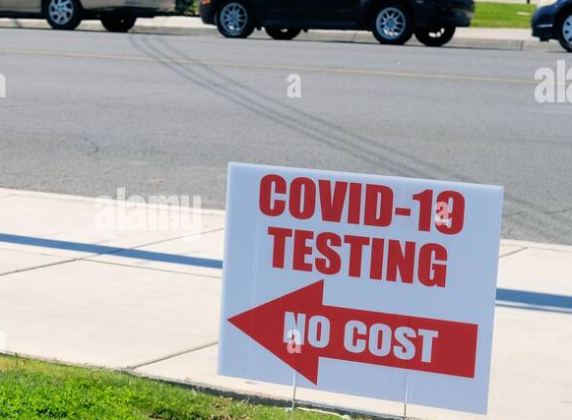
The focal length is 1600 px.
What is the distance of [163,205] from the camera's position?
1023 centimetres

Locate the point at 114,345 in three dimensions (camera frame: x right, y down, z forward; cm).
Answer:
(-73, 58, 675)

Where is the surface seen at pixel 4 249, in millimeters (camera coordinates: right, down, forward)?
(-1547, 215, 8725)

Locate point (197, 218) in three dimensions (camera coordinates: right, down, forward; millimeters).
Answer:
(-543, 54, 9829)

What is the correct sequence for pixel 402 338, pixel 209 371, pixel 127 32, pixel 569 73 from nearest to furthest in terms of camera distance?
pixel 402 338 < pixel 209 371 < pixel 569 73 < pixel 127 32

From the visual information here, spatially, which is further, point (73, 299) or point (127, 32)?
point (127, 32)

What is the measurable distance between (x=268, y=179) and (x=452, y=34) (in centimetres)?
1977

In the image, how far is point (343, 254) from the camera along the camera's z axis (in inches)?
182

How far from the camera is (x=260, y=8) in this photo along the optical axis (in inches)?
970

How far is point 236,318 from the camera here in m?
4.82

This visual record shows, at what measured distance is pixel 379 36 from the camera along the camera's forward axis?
23908 millimetres

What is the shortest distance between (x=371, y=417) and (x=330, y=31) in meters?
20.5

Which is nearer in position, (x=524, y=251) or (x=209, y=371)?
(x=209, y=371)

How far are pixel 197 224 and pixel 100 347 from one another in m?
2.97

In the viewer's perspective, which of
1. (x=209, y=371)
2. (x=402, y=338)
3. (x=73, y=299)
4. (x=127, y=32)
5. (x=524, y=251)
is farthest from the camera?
(x=127, y=32)

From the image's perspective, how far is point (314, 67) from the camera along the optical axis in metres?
18.9

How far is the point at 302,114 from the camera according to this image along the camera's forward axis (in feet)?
47.9

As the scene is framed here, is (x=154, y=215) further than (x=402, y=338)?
Yes

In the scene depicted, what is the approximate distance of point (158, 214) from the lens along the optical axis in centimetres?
986

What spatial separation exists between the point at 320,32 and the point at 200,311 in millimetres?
19099

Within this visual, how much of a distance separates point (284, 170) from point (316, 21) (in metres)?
19.7

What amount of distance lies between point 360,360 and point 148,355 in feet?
7.03

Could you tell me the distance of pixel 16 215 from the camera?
974 centimetres
